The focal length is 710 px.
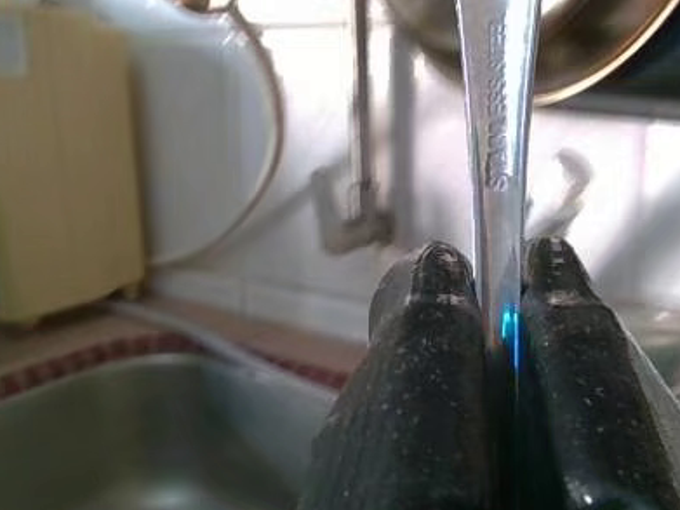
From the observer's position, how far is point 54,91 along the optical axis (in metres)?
0.639

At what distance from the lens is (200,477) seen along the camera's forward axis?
629mm

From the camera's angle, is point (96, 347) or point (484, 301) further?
point (96, 347)

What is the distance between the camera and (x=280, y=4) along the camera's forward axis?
2.011ft

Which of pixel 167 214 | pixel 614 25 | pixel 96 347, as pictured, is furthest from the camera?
pixel 167 214

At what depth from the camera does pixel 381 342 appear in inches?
2.90

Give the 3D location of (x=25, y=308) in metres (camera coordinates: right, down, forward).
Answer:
(-0.268, 0.046, 0.637)

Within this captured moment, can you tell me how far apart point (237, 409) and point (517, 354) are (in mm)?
544

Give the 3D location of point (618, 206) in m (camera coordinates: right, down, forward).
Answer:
(0.193, -0.034, 0.468)

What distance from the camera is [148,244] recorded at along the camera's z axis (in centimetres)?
76.3

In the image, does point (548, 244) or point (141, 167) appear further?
point (141, 167)

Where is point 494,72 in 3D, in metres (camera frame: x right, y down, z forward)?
(0.022, -0.026, 0.096)

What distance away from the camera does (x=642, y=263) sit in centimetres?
46.5

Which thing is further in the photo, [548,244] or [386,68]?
[386,68]

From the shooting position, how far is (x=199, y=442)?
62.8 centimetres

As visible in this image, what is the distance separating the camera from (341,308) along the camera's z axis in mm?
633

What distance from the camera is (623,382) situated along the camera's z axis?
63 millimetres

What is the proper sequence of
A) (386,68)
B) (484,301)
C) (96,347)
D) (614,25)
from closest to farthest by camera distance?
(484,301) → (614,25) → (386,68) → (96,347)

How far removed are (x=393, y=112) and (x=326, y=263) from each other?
153mm

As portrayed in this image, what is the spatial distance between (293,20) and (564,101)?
0.261m

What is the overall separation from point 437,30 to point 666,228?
0.203 m

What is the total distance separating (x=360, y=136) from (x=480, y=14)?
17.94 inches

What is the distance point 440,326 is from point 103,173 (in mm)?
668
